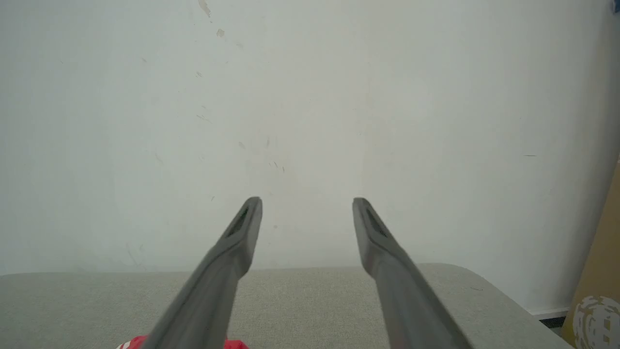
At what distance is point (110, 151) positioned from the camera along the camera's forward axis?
56.0 centimetres

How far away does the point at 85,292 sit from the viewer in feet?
1.350

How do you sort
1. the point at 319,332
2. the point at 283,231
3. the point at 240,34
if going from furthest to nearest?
the point at 283,231
the point at 240,34
the point at 319,332

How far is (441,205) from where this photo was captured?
1.980ft

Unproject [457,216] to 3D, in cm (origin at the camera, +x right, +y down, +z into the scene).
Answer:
(38.5, 10.8, 61.0)

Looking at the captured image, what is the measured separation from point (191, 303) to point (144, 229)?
2.208 feet

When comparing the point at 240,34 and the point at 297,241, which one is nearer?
the point at 240,34

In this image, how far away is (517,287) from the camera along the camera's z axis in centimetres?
66.0

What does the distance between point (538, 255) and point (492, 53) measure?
559 mm

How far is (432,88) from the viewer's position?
1.783ft

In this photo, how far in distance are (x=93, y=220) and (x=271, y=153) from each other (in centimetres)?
49.1

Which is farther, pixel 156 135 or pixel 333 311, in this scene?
pixel 156 135

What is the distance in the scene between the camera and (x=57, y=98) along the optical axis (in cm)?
53.0

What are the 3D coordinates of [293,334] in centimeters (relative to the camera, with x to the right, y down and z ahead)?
(-1.8, 21.2, 31.5)

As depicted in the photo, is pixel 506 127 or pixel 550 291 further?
pixel 550 291

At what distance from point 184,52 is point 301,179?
0.384m

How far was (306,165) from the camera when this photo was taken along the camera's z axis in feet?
1.896

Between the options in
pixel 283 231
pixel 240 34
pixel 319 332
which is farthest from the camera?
pixel 283 231

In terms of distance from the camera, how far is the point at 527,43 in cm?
52.1

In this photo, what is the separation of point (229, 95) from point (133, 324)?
449mm

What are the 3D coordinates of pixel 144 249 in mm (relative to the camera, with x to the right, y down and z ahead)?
(-425, 195, 618)

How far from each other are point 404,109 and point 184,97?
1.655 ft

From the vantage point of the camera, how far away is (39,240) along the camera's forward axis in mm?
607
